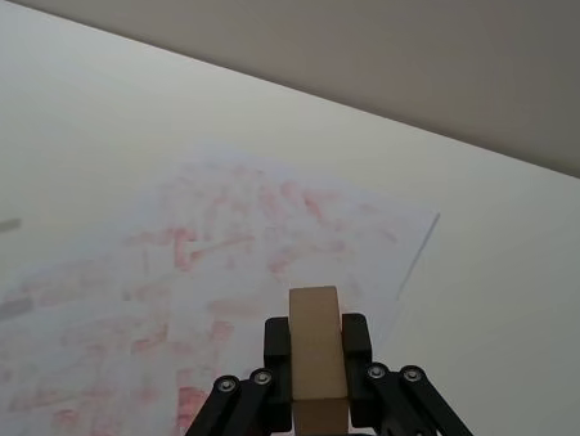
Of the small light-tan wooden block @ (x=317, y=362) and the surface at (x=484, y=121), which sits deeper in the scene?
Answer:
My answer is the surface at (x=484, y=121).
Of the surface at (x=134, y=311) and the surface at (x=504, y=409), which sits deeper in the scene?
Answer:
My answer is the surface at (x=134, y=311).
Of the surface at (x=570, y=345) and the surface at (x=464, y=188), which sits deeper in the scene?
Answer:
My answer is the surface at (x=464, y=188).
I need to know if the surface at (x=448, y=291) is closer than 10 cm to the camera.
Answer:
No
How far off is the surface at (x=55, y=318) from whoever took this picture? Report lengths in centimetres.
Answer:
28.8 cm or so.
